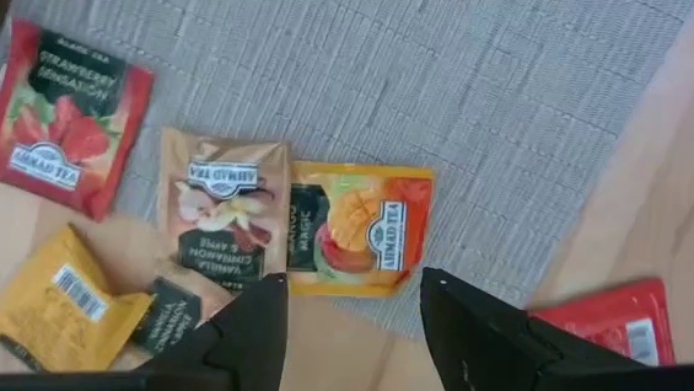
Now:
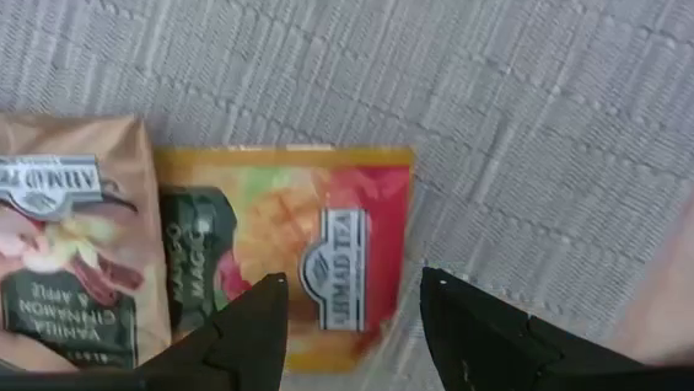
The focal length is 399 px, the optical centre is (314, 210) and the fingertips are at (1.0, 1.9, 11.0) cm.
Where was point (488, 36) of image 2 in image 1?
[477, 109]
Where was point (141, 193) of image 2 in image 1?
[280, 186]
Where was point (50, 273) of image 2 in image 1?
[215, 232]
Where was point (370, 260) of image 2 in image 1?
[407, 231]
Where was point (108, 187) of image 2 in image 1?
[261, 182]
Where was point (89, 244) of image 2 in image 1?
[244, 214]
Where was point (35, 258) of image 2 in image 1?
[205, 222]
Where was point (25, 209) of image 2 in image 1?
[213, 192]
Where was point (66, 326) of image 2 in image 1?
[220, 264]
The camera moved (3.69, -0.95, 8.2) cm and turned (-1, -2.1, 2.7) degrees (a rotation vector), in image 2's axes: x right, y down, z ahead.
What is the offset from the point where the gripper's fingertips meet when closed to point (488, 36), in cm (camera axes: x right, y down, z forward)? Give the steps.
In image 1: (477, 109)
Lens distortion: small
Corrected for the turn = (477, 109) rotated by (1, 2.1, -2.7) degrees = (490, 92)
Disparity in y = 92 - 36 = 56 px
Pixels from centre = 92 - 210 = -118 px
Depth = (focal length * move down - pixels from centre * move ahead) / disparity = (399 * (-0.95) - (-118) * 8.2) / 56 = (-379.05 - (-967.6)) / 56 = 588.55 / 56 = 10.5 cm
Right of the camera = (x - centre x) * depth / focal length = (488 - 314) * 10.5 / 399 = 4.6 cm
Down from the camera = (y - centre y) * depth / focal length = (36 - 210) * 10.5 / 399 = -4.6 cm
From the fingertips = (right, down, depth) - fingertips = (4.6, -4.6, 10.5) - (1.0, 1.9, 11.0) = (3.6, -6.5, -0.5) cm
Would the fingertips close on that exact spot? no
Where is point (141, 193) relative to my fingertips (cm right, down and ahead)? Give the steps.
In image 1: (280, 186)
Lens distortion: small
Corrected for the turn = (280, 186) rotated by (1, 2.1, -2.7) degrees = (293, 180)
Disparity in x = 293 - 141 = 152 px
Pixels from centre = 293 - 314 = -21 px
Depth = (focal length * move right - pixels from centre * move ahead) / disparity = (399 * 3.69 - (-21) * 8.2) / 152 = (1472.31 - (-172.2)) / 152 = 1644.51 / 152 = 10.8 cm
Right of the camera = (x - centre x) * depth / focal length = (141 - 314) * 10.8 / 399 = -4.7 cm
Down from the camera = (y - centre y) * depth / focal length = (193 - 210) * 10.8 / 399 = -0.5 cm
From the fingertips = (right, down, depth) - fingertips = (-4.7, -0.5, 10.8) - (1.0, 1.9, 11.0) = (-5.7, -2.4, -0.2) cm
Would the fingertips close on that exact spot? no
